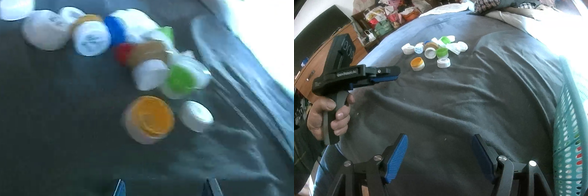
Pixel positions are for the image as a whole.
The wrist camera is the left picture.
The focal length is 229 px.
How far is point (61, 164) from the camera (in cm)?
12.3
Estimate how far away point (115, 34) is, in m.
0.201
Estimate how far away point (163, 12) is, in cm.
35.6
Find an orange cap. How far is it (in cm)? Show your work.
Position in the image: (149, 118)
Edge pixels: (131, 103), (165, 137)
Size in the image = √((165 − 131)² + (137 − 103)²) = 48 px
Actual size ≈ 3.7 cm
Distance from the camera = focal length × actual size / size in the image = 229 × 3.7 / 48 = 17.7 cm
